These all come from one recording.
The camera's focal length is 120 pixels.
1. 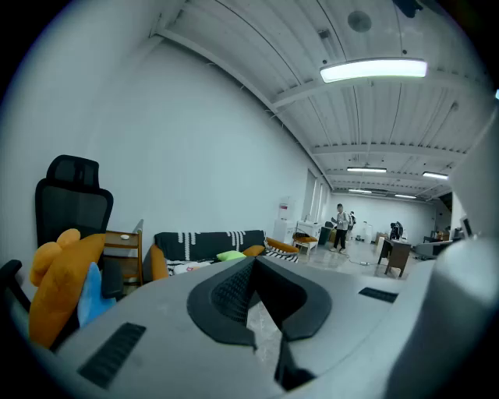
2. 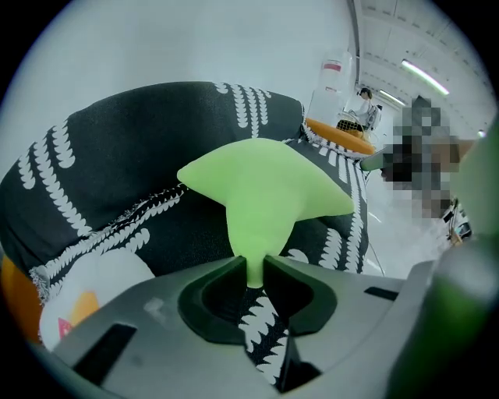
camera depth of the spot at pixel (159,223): 0.7 feet
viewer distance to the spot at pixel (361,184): 1.6 feet
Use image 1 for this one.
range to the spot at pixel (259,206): 6.1 feet
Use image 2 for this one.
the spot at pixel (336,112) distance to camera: 2.6 feet
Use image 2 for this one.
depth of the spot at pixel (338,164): 1.8 feet
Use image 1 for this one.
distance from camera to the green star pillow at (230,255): 3.7 feet
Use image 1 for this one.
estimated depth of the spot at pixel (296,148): 8.6 feet
